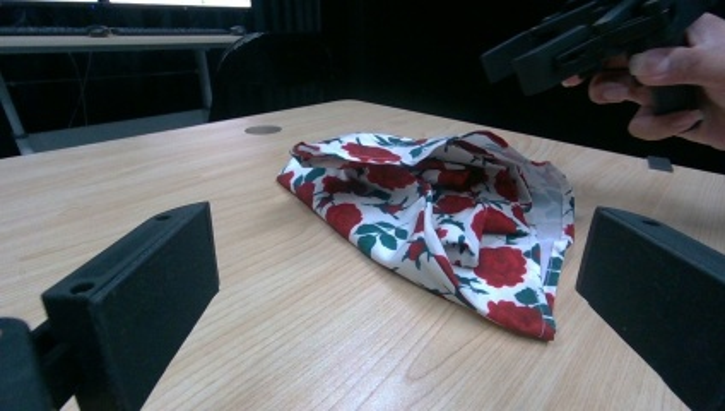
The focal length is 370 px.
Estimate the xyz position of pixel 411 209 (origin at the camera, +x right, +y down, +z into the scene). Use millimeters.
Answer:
(33, 3, 255)

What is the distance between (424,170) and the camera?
273 mm

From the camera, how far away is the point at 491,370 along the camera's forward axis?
160 mm

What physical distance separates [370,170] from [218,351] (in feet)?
0.518

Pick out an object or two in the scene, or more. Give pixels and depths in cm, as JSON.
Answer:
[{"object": "cloth", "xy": [428, 216], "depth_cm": 21.4}]

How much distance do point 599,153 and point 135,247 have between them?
1.657 ft

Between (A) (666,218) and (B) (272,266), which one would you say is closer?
(B) (272,266)

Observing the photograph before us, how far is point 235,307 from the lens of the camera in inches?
7.63

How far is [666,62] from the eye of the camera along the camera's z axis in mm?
212

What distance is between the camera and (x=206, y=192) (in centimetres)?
32.2

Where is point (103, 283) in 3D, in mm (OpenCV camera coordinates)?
(-40, 12, 57)

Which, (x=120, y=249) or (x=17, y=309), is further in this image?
(x=17, y=309)

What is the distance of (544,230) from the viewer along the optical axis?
0.885 ft

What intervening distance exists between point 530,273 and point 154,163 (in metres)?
0.366

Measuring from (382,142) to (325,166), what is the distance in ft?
0.156

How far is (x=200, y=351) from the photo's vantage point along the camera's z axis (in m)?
0.167

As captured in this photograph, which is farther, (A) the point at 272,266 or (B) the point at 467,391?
(A) the point at 272,266

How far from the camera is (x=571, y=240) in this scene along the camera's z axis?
0.803 feet
